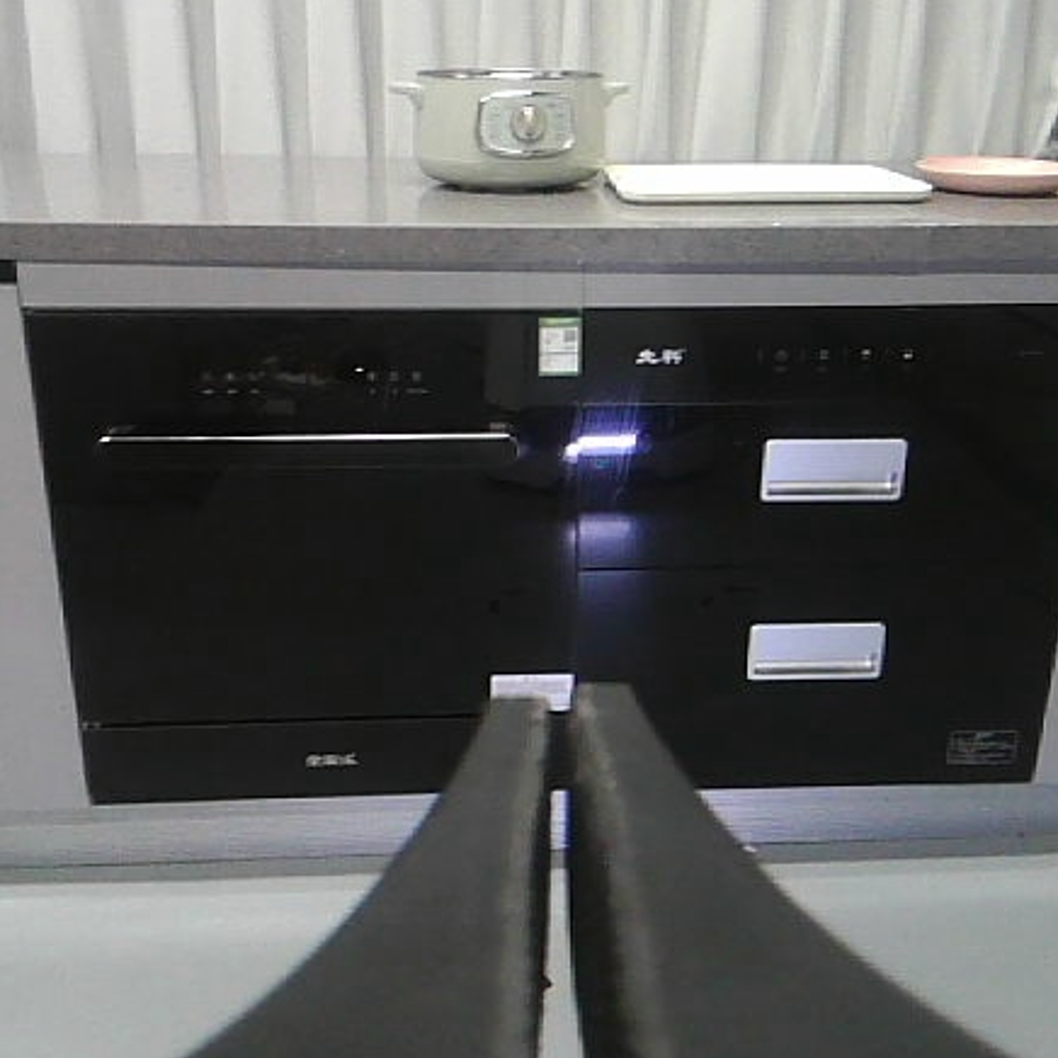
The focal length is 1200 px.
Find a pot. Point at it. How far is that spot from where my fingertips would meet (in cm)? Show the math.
Where the fingertips would meet: at (551, 768), depth ≈ 12.0 cm
Pot: at (493, 129), depth ≈ 143.7 cm
Ahead = object depth - fingertip depth = 143.7 - 12.0 = 131.7 cm
Right of the fingertips ≈ -6.6 cm
Down from the fingertips ≈ -43.5 cm
Straight-line distance = √(ahead² + right² + down²) = √(131.7² + (-6.6)² + (-43.5)²) = 138.9 cm
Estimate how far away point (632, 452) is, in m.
1.335
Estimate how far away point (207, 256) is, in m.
1.214
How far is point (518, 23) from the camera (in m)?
1.829
